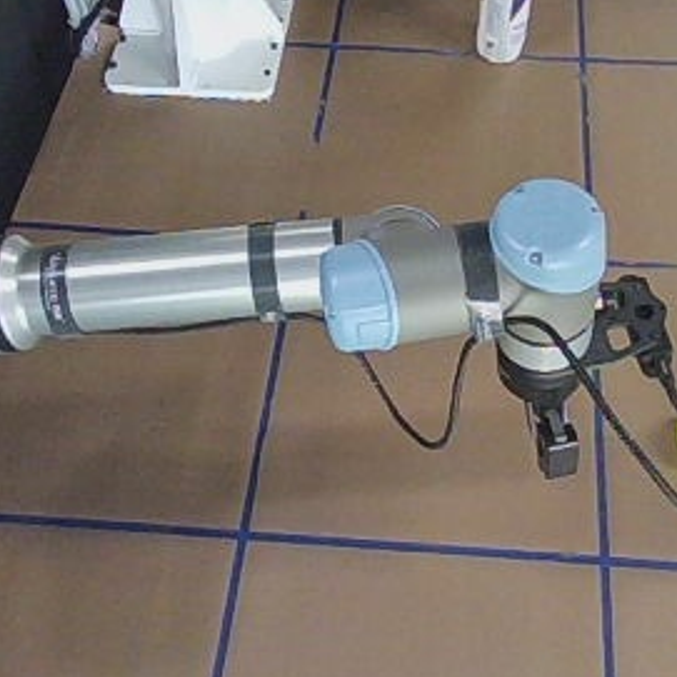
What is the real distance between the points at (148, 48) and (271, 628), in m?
0.91
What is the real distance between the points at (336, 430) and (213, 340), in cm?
20.3
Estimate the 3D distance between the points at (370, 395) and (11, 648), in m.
0.47
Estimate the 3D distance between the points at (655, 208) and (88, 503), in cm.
82.5
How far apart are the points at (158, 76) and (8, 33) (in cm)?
24.0
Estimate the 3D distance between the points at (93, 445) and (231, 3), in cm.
69.0
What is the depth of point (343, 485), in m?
1.06
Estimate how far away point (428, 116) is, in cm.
139.5
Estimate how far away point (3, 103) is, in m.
1.43
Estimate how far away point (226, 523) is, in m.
1.03
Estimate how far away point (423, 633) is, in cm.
96.1
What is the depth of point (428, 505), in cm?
104.0
